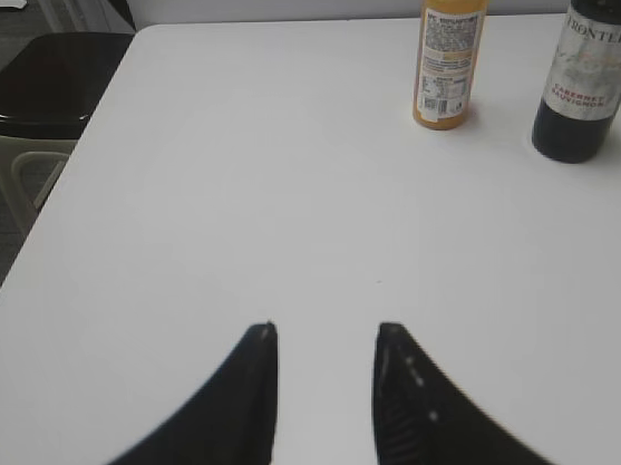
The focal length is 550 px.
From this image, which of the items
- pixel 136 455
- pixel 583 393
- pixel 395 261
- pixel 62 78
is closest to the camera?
pixel 136 455

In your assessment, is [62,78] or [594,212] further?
[62,78]

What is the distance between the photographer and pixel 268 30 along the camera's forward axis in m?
0.582

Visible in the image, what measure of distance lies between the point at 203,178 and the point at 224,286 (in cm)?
10.8

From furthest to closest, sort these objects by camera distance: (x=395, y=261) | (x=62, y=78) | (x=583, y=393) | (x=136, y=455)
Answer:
1. (x=62, y=78)
2. (x=395, y=261)
3. (x=583, y=393)
4. (x=136, y=455)

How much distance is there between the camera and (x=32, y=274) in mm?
384

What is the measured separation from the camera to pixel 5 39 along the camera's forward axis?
1.910m

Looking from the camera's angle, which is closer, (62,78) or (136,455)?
(136,455)

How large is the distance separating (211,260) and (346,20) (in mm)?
339

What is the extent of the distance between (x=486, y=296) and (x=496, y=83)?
239 millimetres

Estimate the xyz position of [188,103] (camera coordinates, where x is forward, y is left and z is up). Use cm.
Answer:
(50.6, 11.2, 12.0)

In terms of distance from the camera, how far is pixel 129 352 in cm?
34.0

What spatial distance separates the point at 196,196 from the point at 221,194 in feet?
0.062

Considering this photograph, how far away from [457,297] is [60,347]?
25.2 cm

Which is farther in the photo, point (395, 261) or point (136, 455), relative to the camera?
point (395, 261)

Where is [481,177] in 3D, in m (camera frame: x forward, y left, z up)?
(0.423, -0.132, 0.042)

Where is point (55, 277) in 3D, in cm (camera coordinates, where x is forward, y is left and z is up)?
(38.2, 17.6, -3.1)

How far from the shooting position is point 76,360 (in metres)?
0.339

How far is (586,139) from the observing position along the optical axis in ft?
1.342

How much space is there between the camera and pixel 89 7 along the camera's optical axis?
1.207 m

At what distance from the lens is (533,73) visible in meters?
0.509

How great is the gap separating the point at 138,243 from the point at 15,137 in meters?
0.485

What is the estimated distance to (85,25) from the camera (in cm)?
126.7
